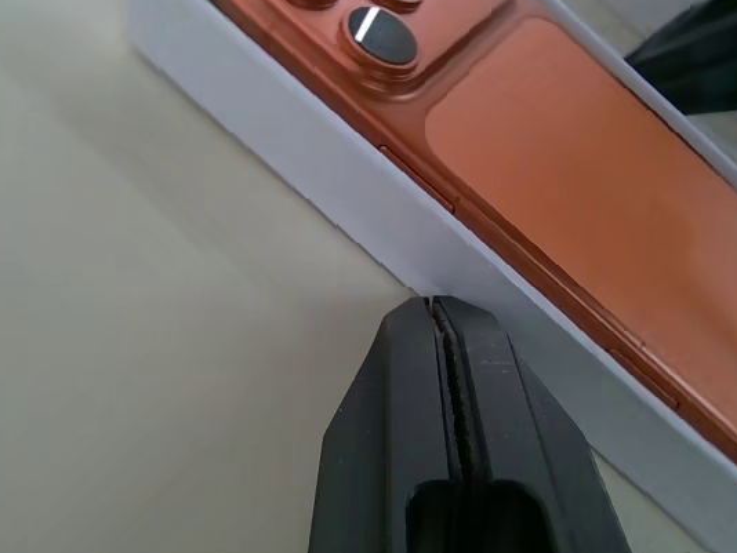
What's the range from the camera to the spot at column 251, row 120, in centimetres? 9.8 centimetres.
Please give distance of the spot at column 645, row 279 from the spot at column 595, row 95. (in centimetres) 5.2 centimetres.
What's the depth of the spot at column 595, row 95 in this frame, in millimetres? 127 millimetres.
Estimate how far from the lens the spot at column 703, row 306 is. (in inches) 4.1 inches.
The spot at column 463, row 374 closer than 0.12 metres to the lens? Yep.
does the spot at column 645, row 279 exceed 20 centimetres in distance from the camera Nope.
